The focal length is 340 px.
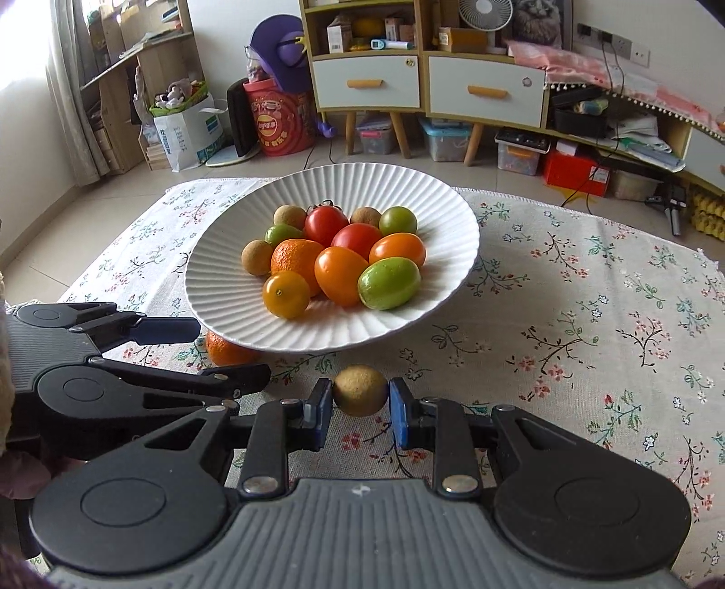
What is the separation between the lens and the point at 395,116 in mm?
1013

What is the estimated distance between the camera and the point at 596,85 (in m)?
0.638

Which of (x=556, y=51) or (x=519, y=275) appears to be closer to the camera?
(x=519, y=275)

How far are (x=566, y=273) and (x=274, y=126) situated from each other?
1.277 m

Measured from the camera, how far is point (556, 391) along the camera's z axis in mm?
173

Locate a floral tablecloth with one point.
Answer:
[589,339]

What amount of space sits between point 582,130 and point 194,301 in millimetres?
1111

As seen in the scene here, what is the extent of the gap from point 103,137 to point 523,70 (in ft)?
7.248

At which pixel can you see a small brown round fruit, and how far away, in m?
(361,390), 0.133 m

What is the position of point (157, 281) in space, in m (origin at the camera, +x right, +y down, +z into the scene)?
(-0.198, -0.026, 0.287)

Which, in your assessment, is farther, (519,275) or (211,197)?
(211,197)

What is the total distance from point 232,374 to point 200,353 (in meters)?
0.077

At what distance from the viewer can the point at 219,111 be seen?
121.5cm

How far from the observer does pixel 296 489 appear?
55mm

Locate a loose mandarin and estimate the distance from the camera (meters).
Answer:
[226,351], 0.193 meters

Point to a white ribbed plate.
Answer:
(226,289)

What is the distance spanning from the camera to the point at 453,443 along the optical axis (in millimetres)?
72

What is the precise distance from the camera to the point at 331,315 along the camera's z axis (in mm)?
201

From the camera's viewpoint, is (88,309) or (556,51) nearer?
(88,309)

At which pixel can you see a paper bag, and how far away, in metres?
(190, 131), 1.237 metres

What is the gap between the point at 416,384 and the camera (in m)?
0.190

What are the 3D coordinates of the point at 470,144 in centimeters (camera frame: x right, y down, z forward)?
(37.4, -55.1, 100.3)

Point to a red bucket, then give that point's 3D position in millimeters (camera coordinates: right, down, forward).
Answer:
[279,122], at (-319, -735, 1166)
